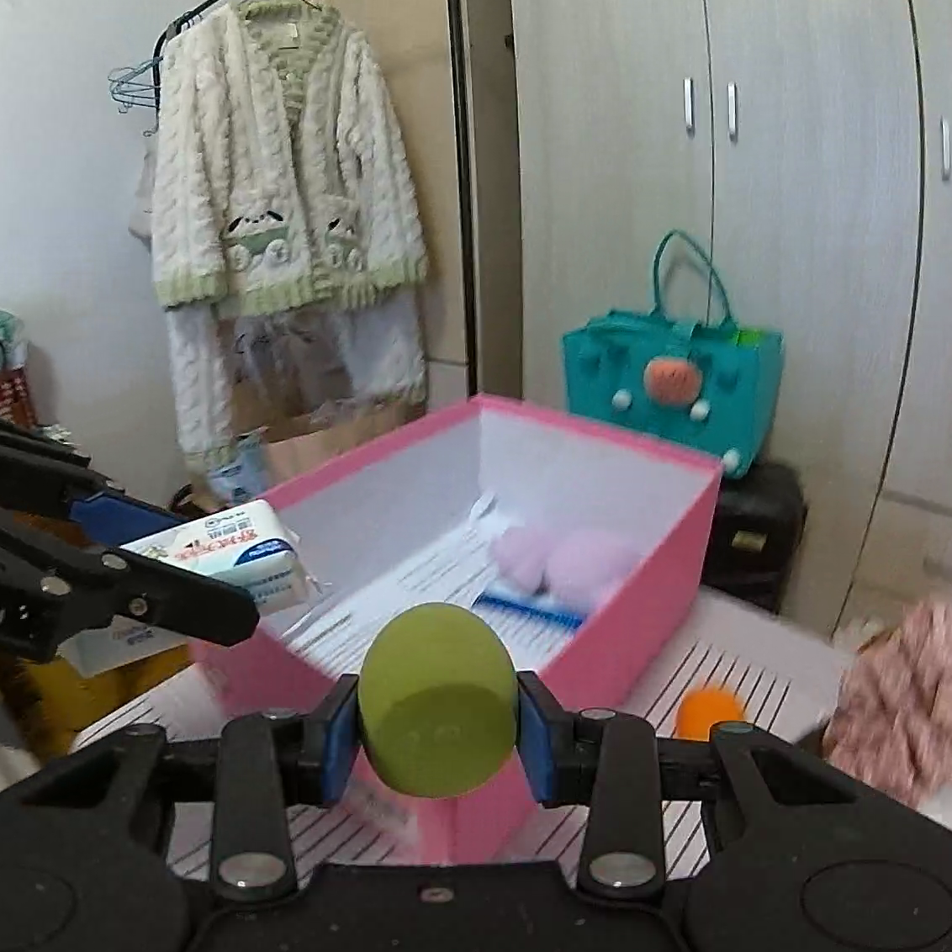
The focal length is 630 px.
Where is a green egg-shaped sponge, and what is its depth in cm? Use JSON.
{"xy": [436, 678], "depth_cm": 12.3}
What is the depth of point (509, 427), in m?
0.481
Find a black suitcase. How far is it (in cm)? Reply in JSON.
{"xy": [759, 515], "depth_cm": 83.0}
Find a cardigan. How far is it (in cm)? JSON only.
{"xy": [282, 177], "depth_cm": 97.3}
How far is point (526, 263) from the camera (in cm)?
106.2
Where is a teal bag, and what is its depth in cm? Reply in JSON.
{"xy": [689, 382], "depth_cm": 80.2}
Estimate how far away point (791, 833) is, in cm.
5.6
